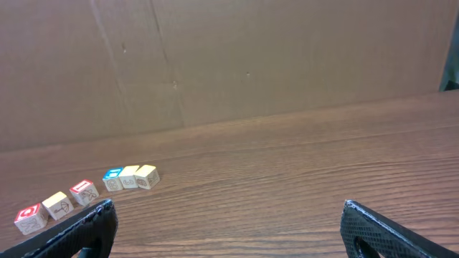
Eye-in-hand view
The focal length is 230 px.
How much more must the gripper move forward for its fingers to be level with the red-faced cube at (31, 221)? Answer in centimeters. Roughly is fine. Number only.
20

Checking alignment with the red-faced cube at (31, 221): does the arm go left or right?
left

